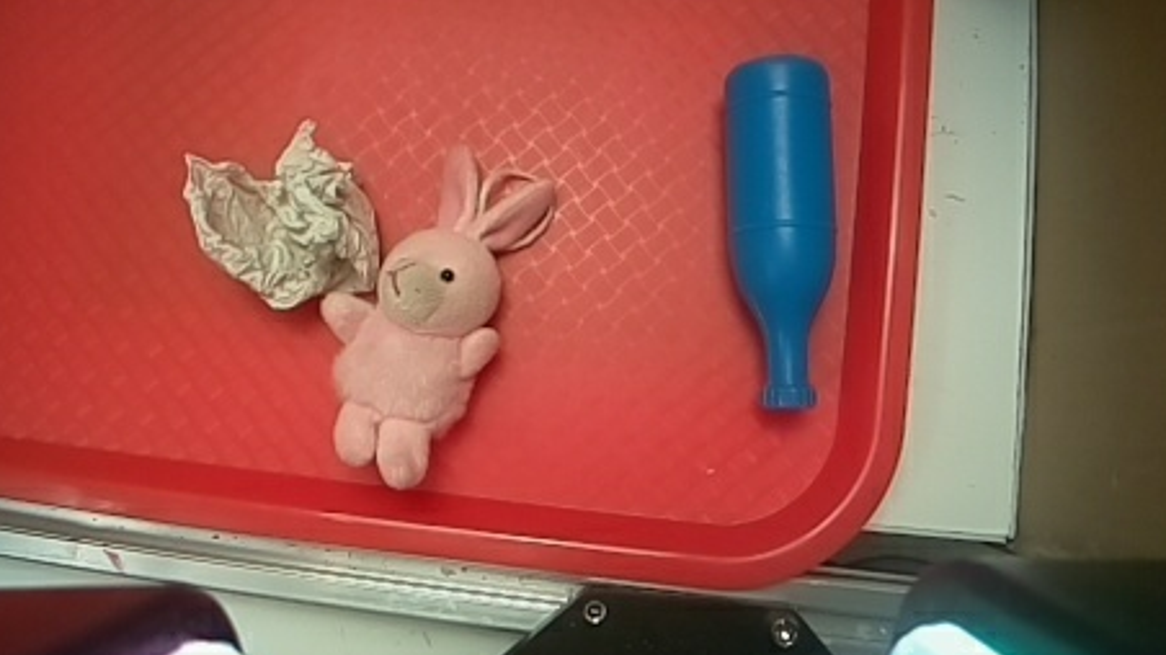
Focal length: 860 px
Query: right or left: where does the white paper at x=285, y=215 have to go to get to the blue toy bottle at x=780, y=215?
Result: Right.
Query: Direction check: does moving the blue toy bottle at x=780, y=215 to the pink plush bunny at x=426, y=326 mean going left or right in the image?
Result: Left.
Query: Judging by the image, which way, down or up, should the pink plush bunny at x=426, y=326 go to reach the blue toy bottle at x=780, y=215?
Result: Up.
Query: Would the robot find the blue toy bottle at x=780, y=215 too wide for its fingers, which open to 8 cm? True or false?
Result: False.
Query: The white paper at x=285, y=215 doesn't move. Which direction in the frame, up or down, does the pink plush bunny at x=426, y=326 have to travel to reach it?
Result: Up.
